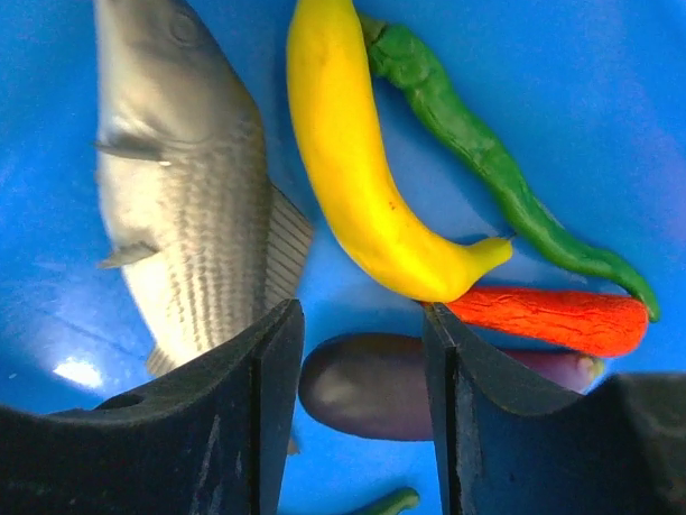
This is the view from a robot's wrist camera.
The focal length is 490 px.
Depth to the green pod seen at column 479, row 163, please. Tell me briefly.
23.2 cm from the camera.

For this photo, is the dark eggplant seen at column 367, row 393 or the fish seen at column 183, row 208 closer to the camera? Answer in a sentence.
The fish is the nearer one.

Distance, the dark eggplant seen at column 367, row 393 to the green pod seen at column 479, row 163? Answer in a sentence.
The distance is about 12.1 cm.

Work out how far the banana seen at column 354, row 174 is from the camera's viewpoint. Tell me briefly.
19.2 cm, roughly.

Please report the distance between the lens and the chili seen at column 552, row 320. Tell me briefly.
25.5 cm from the camera.

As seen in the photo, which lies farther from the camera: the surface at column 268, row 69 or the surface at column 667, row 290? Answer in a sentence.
It would be the surface at column 667, row 290.

